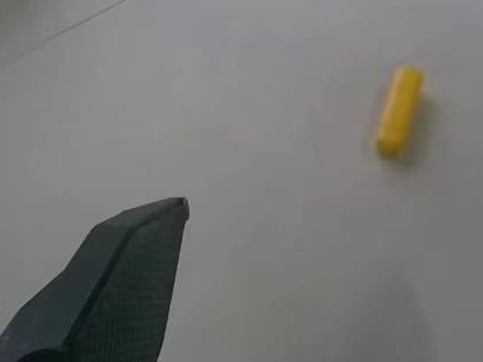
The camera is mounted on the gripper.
> How long is the cap from one end to the other?
3.6 cm
> Compared to 3 cm, is the cap wider? (Y/N)
N
